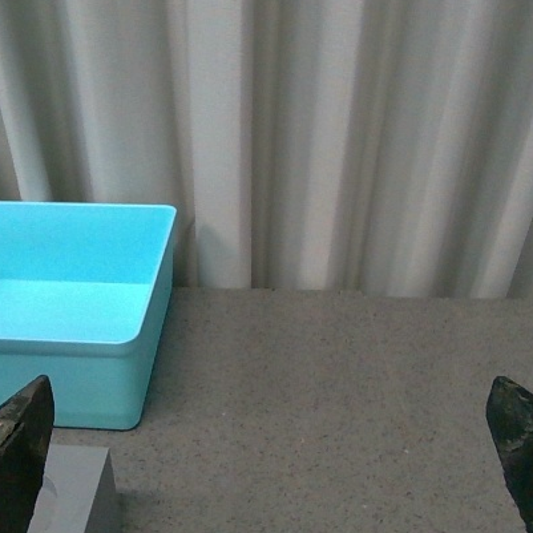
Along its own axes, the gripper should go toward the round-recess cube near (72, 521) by 3.4 inches to the left and 7.4 inches down.
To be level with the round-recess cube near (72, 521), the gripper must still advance 4.0 inches.
